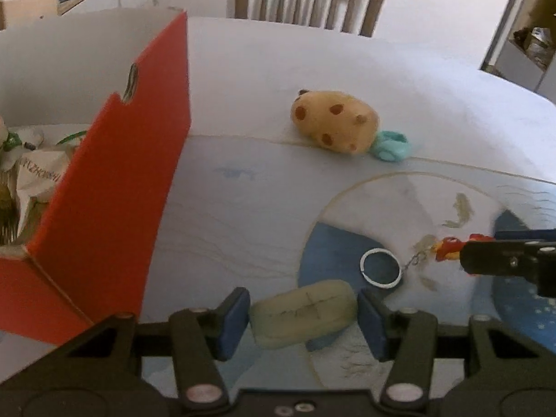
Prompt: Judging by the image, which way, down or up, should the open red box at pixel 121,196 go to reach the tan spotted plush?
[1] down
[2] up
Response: 2

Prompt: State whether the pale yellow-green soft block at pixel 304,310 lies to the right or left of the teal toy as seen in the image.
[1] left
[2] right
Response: 1

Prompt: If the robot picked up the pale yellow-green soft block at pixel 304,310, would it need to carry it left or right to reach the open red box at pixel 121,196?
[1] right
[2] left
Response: 2

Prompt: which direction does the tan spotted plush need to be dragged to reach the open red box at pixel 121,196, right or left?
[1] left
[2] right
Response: 1

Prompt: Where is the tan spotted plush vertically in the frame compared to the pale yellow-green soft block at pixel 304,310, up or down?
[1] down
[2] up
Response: 2

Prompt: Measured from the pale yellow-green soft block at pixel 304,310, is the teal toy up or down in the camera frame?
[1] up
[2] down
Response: 1

